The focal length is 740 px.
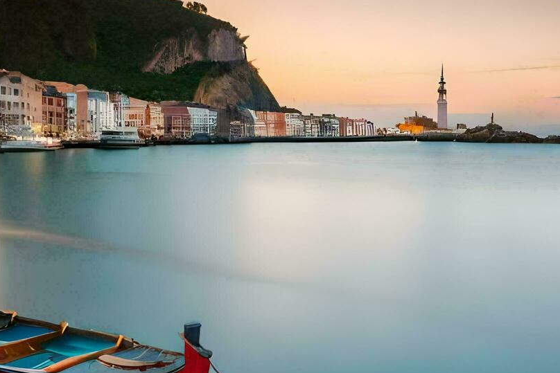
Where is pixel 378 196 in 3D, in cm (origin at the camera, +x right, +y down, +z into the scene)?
(624, 68, 4781)

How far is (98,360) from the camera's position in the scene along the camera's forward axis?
8.75 meters

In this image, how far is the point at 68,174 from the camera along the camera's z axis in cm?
5580

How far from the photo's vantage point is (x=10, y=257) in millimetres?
20954

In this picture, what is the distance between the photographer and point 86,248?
23.6 meters

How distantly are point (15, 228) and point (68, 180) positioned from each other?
23.5 meters

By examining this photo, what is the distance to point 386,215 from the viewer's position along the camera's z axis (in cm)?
3740

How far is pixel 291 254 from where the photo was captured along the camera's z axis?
25.1 m

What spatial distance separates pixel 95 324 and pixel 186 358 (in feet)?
21.4

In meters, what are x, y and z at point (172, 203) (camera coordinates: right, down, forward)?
(-5.86, 0.95, 39.98)

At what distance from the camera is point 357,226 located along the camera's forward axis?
33.0 m

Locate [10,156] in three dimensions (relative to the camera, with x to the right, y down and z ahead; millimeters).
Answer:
(-27564, -3046, 73516)

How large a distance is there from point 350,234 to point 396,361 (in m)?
17.8

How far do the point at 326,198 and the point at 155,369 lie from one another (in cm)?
3866

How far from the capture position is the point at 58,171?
57.2m

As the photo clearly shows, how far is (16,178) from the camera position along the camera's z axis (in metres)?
48.2
